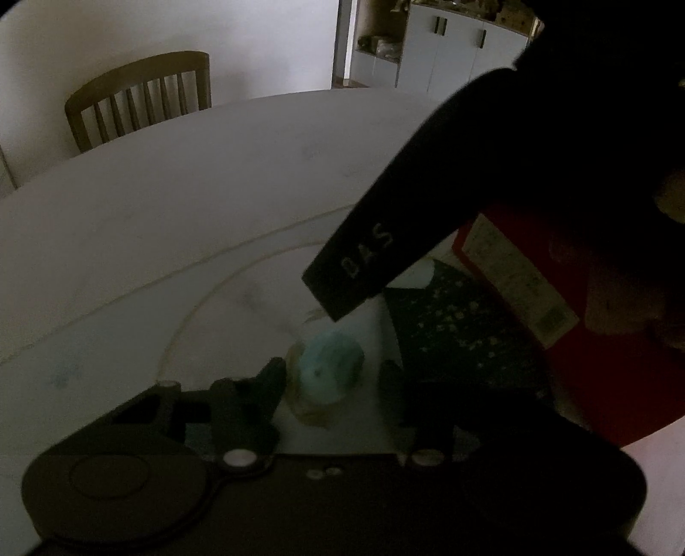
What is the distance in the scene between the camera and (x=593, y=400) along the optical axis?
0.482ft

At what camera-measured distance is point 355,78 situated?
79.39 inches

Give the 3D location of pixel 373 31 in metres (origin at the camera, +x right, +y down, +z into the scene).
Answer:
(0.196, -1.847, 1.728)

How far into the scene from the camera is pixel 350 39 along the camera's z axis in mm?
1814

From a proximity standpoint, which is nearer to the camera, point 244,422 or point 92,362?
point 244,422

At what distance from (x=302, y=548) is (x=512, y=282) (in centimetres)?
19.8

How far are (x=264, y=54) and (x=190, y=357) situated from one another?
1.20 m

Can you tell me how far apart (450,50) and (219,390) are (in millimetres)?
2080

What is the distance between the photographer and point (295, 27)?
0.88 meters

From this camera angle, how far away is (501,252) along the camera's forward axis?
0.19 meters

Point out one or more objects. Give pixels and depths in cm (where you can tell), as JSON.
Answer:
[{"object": "red box", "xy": [600, 377], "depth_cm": 14.6}, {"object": "small teal-topped jar", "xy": [328, 377]}, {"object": "chair", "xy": [141, 99], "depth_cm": 65.7}]

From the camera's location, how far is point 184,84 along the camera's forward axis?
751 millimetres

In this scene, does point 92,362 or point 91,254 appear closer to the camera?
point 92,362

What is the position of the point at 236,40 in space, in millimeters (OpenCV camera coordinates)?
(-384, -851, 796)

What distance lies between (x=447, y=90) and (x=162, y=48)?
5.332ft

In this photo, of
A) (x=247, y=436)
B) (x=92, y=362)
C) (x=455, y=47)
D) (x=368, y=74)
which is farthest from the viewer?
(x=368, y=74)

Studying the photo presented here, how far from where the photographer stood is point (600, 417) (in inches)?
5.50

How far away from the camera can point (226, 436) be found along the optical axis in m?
0.07
